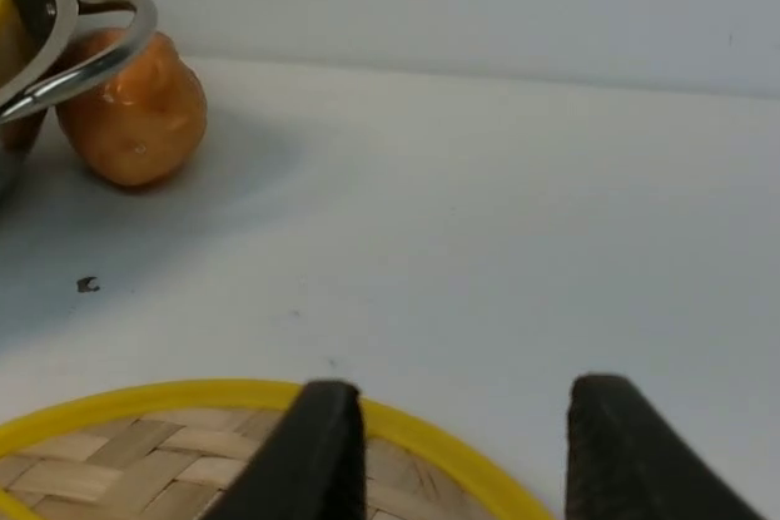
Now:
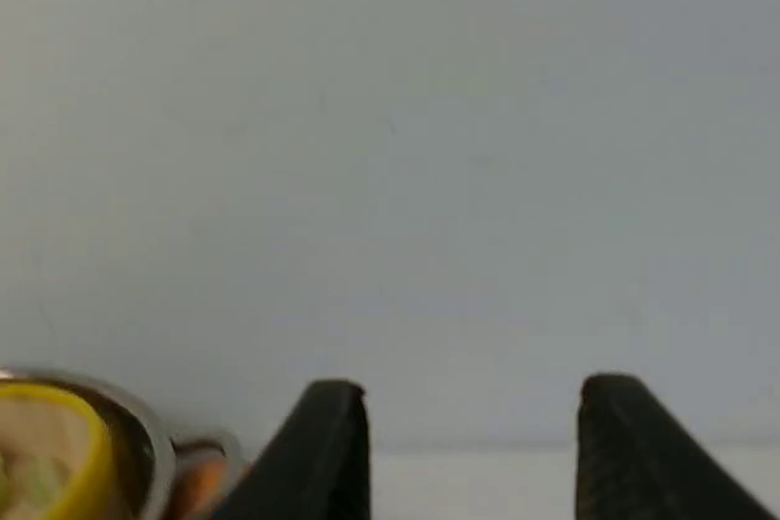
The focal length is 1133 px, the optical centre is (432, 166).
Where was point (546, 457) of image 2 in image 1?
[483, 88]
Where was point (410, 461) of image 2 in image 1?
[338, 78]
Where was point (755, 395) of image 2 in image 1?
[714, 41]
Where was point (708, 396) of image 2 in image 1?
[663, 37]
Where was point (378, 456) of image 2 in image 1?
[305, 70]
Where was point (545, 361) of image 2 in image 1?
out of view
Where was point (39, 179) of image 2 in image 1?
out of view
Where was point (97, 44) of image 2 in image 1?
out of view
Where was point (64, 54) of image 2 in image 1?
out of view
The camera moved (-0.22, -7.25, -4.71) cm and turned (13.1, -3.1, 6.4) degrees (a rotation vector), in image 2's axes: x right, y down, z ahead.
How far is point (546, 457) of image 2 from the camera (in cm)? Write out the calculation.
Same point in image 1: (483, 88)
Lens distortion: small
With the camera's turn undone = (483, 88) rotated by (-13.1, 3.1, -6.4) degrees = (551, 340)
Parallax in y = 340 − 457 = -117 px
Pixels from centre = 340 − 166 = 174 px
Depth = (focal length × move down − pixels from centre × move ahead) / parallax = (1133 × (-7.25) − 174 × (-4.71)) / (-117) = (-8214.25 − (-819.54)) / (-117) = -7394.71 / (-117) = 63.2 cm
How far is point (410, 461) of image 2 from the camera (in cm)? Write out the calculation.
Same point in image 1: (338, 78)
Lens distortion: small
With the camera's turn undone = (338, 78) rotated by (-13.1, 3.1, -6.4) degrees = (404, 346)
Parallax in y = 346 − 461 = -115 px
Pixels from centre = 346 − 166 = 180 px
Depth = (focal length × move down − pixels from centre × move ahead) / parallax = (1133 × (-7.25) − 180 × (-4.71)) / (-115) = (-8214.25 − (-847.8)) / (-115) = -7366.45 / (-115) = 64.1 cm
